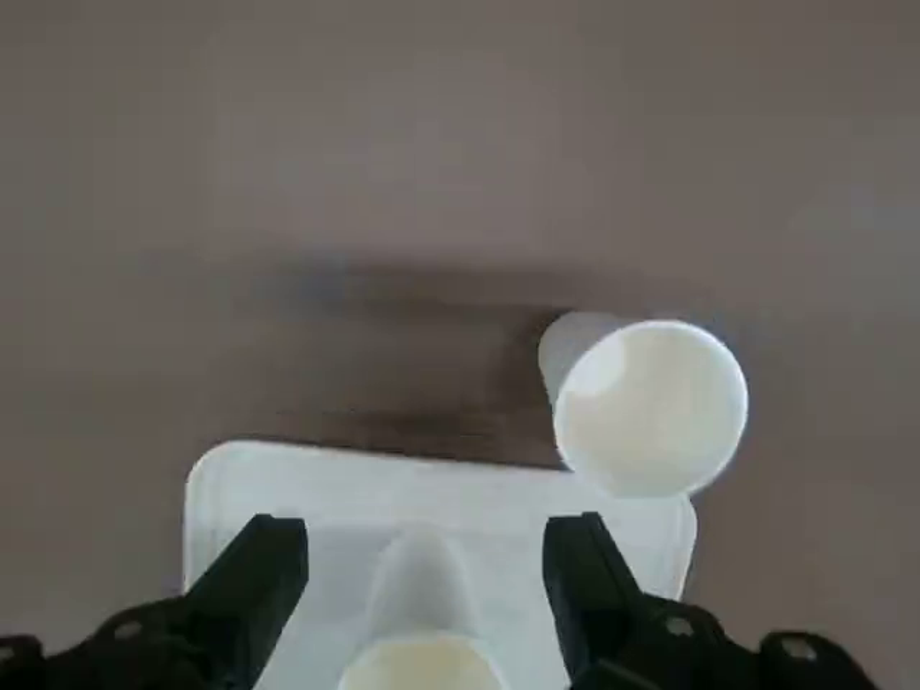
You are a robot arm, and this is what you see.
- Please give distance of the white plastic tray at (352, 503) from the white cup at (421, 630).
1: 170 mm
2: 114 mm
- 2
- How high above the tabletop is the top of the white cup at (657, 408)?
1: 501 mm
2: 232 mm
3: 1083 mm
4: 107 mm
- 4
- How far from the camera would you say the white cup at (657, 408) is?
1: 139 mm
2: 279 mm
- 2
